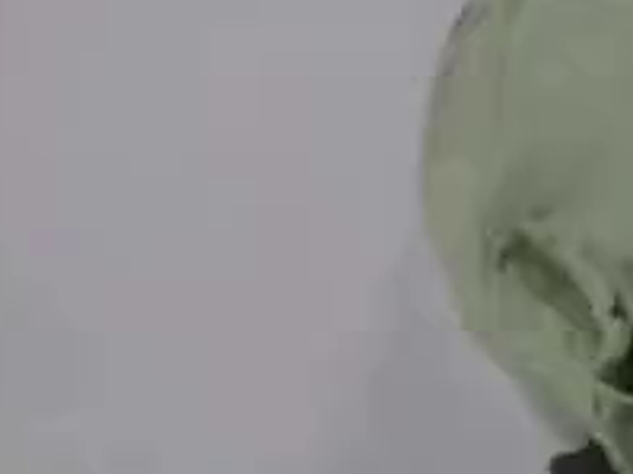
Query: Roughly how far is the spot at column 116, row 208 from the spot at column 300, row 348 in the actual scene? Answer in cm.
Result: Around 7.8 cm
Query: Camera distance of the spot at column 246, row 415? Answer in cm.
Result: Around 23.9 cm
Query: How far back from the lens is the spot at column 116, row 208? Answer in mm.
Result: Around 302 mm
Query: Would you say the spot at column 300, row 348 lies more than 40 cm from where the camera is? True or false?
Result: False
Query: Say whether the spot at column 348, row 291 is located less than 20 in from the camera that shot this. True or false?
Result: True
